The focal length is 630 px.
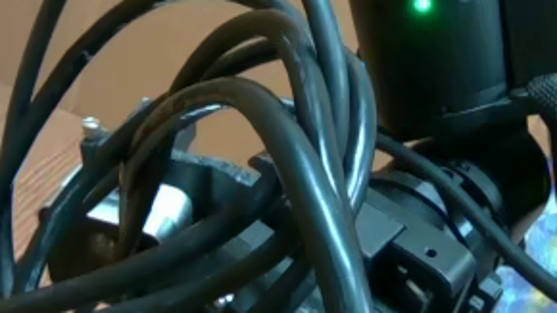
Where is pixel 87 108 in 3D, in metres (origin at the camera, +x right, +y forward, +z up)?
(-0.248, 0.893, 0.062)

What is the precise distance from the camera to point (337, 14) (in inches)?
30.15

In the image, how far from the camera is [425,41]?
19.6cm

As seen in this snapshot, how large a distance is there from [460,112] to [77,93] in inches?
29.83

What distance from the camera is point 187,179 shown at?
0.182 meters

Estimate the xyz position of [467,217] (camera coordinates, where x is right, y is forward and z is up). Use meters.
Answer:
(0.060, 0.190, -0.019)

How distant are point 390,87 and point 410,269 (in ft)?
0.266

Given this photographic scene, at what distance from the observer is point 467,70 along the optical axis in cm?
19.7

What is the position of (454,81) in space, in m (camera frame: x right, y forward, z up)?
(0.057, 0.198, 0.025)

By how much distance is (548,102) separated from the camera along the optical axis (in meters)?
0.194

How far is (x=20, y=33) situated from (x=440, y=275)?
2.731ft

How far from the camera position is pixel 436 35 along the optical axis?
0.194 meters

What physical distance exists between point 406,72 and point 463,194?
0.145 feet

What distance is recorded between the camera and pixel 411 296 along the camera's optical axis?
14.4 centimetres

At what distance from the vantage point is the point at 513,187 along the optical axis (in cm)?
20.9

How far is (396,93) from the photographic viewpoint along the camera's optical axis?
8.17 inches

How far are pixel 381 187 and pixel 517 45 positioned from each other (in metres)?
0.064

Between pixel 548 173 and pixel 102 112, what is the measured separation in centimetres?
75.1
